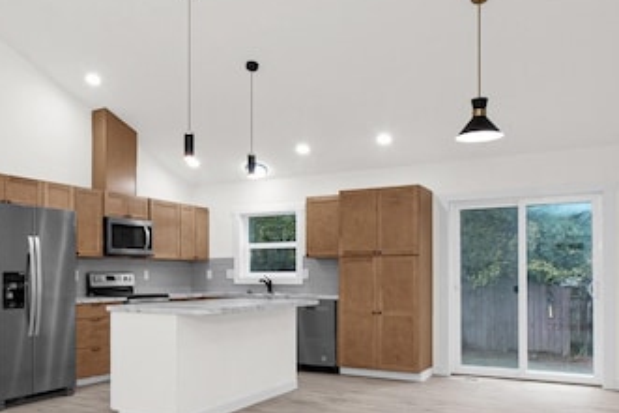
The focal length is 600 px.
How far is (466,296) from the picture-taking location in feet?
23.6

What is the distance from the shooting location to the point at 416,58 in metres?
5.65

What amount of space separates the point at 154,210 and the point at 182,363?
354cm

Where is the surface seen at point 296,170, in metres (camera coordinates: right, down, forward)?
(-0.20, -0.44, 7.92)

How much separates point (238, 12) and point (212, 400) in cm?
322

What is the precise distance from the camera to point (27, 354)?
4.87 m

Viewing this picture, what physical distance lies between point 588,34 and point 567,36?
0.46 ft

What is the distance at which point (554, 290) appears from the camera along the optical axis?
6.78m

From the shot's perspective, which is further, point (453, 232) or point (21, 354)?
point (453, 232)

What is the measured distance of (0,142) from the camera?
224 inches

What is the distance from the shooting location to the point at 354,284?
23.0ft

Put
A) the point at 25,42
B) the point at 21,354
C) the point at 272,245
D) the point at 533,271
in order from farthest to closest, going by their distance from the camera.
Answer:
the point at 272,245 → the point at 533,271 → the point at 25,42 → the point at 21,354

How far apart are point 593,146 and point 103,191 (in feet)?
16.9

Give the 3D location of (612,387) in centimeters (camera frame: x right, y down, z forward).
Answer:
(297, 183, 633)

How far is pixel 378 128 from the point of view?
22.2 ft

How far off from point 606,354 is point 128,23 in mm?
5629

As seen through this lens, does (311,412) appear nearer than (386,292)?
Yes

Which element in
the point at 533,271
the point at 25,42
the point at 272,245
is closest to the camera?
the point at 25,42

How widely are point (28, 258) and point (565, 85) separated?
494cm

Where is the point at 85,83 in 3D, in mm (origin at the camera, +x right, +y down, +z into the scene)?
(-2421, -1324, 6382)

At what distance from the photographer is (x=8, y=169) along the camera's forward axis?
226 inches

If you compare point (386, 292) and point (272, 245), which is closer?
point (386, 292)

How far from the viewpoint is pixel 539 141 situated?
22.1ft
